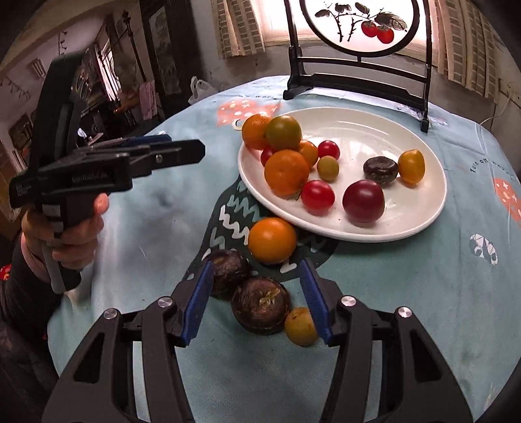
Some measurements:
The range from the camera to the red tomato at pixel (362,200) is 149 millimetres.
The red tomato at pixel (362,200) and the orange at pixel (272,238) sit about 81 millimetres from each other.
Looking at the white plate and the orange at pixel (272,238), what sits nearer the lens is the orange.
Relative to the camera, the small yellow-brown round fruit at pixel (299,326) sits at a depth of 107 millimetres.
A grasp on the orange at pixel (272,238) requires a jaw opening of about 37 millimetres.
